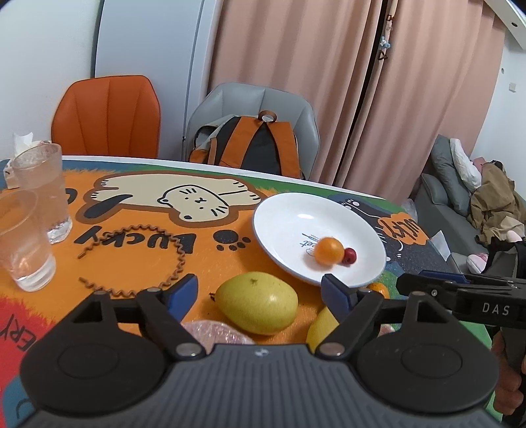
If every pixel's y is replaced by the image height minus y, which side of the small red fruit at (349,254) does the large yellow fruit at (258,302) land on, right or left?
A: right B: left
B
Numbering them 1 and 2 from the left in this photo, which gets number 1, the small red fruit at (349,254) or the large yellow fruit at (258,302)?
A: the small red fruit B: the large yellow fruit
B
